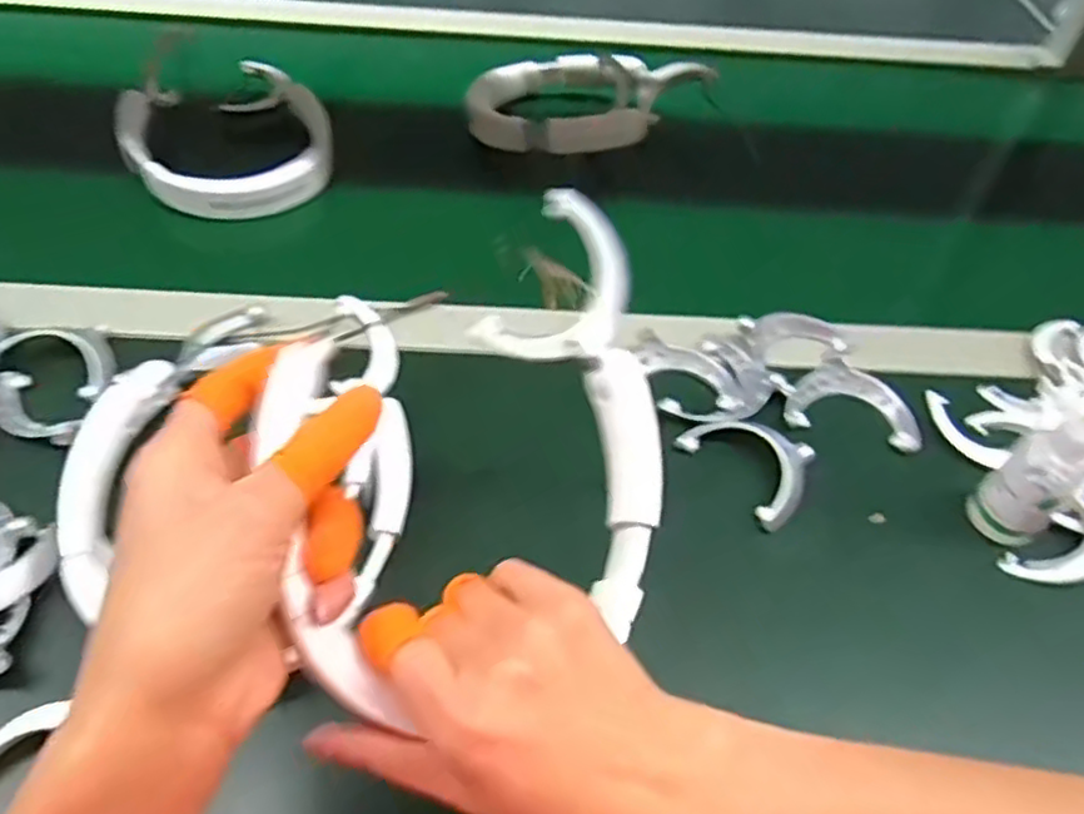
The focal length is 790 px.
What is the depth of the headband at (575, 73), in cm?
65.8
